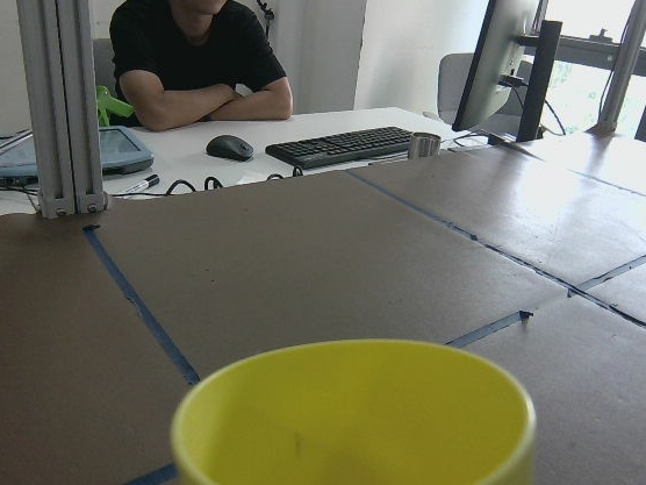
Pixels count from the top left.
[request] Need depth of the surface at x=225, y=21 from the camera.
[reply] Approx. 139.7 cm.
[request] Which is nearest the camera out of the surface at x=601, y=194 and the surface at x=222, y=50?
[reply] The surface at x=601, y=194.
[request] Report the depth value at the surface at x=564, y=336.
[reply] Approx. 48.8 cm.
[request] Estimate the camera's range to the surface at x=153, y=7.
[reply] Approx. 133.5 cm.
[request] Please give distance of the surface at x=153, y=7 from the surface at x=222, y=50.
[reply] Approx. 19.4 cm.
[request] Relative to the camera, is the surface at x=289, y=171 nearer than the surface at x=583, y=429? Write 1 for yes and 0 for no.
[reply] 0
